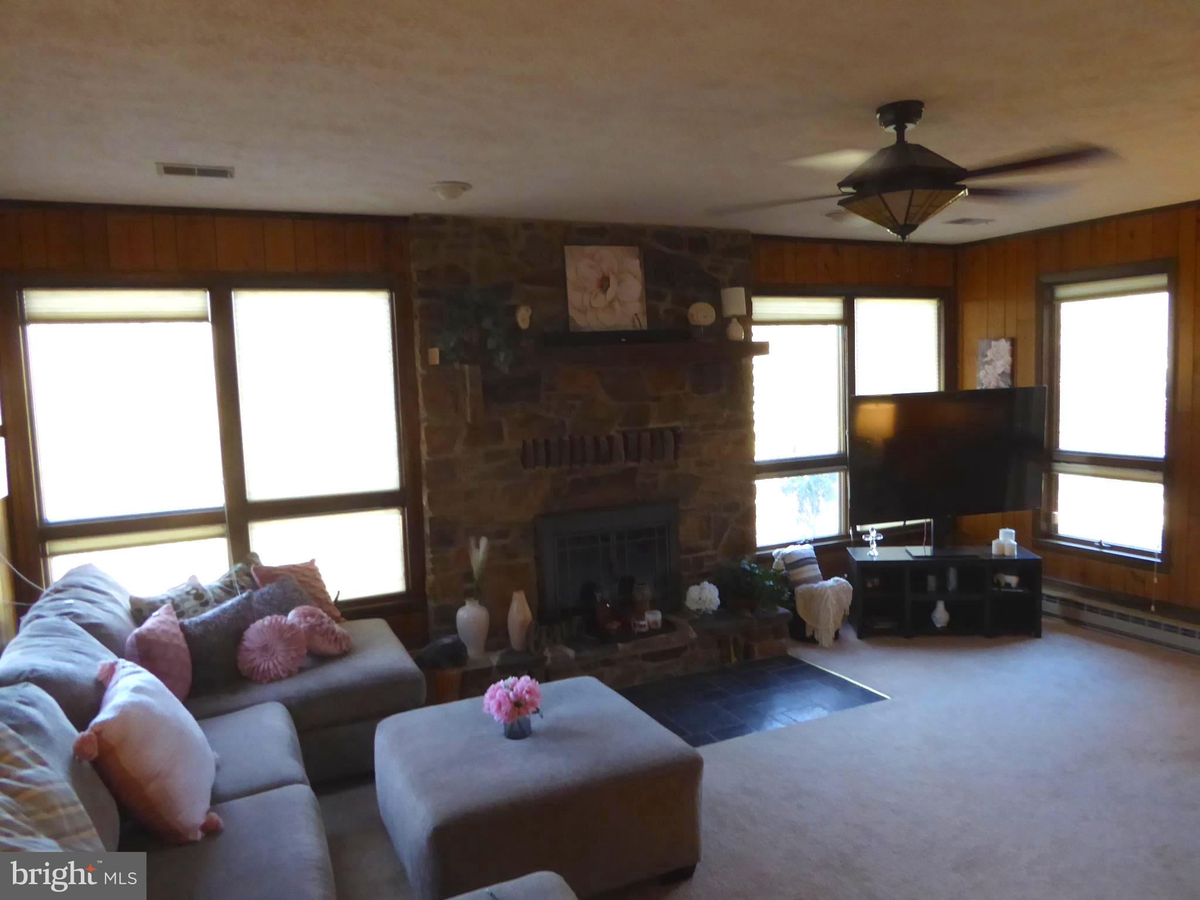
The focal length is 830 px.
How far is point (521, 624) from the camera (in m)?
4.197
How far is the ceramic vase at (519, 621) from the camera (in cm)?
426.1
